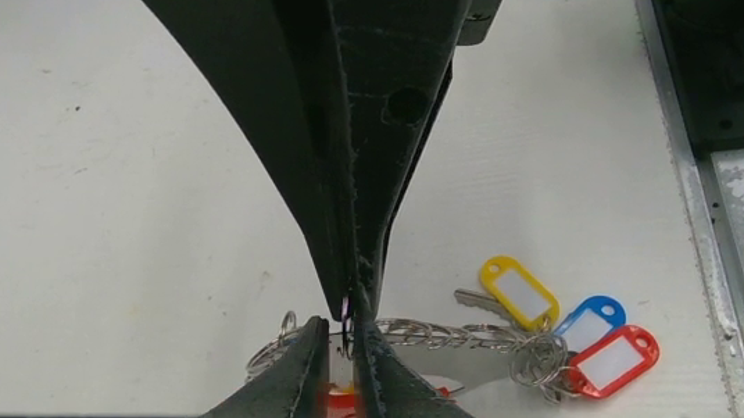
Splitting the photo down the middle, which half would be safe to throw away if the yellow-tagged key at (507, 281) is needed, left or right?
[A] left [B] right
A

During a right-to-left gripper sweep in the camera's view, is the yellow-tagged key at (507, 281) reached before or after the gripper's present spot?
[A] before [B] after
A

